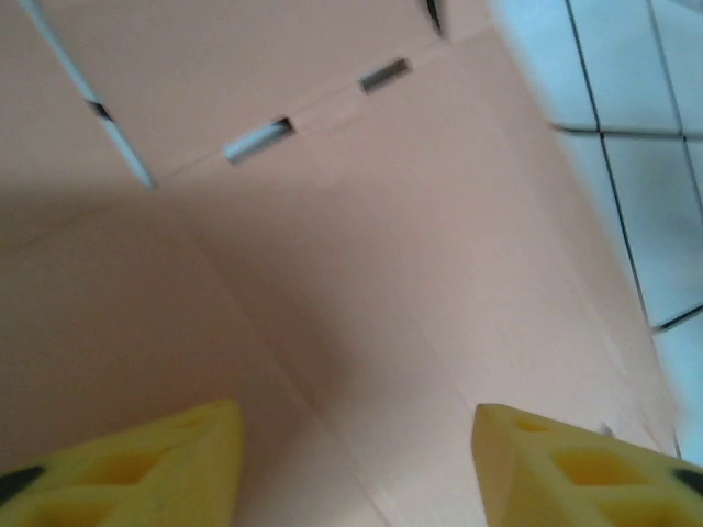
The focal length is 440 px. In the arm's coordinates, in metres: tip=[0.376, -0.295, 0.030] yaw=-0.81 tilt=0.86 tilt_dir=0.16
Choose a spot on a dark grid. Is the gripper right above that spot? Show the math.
Dark grid: pixel (601, 132)
Going straight down, the gripper lands at: (315, 415)
Gap right in the picture ≈ 0.152 m
Gap up in the picture ≈ 0.122 m
Picture right, in the arm's axes = (cos(yaw), sin(yaw)) = (cos(-0.81), sin(-0.81)) = (0.689, -0.724)
Picture up, in the arm's axes = (-sin(yaw), cos(yaw)) = (0.724, 0.689)
Move = gap right × picture right + gap up × picture up = 0.152 × (0.689, -0.724) + 0.122 × (0.724, 0.689) = (0.193, -0.026) m
New position = tip + move = (0.376, -0.295) + (0.193, -0.026) = (0.569, -0.321) m
Distance to move = √(0.193² + (-0.026)²) = 0.195 m
Lined up (within 0.02 m)? 0.195 ≥ 0.02, so no
